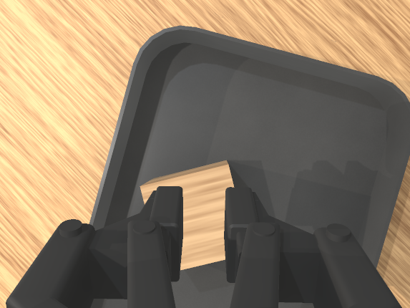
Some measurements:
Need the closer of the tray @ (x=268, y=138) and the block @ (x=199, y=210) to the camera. the block
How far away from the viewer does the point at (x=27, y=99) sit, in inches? around 10.7 inches
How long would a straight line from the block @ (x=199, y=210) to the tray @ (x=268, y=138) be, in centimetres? around 7.3 centimetres
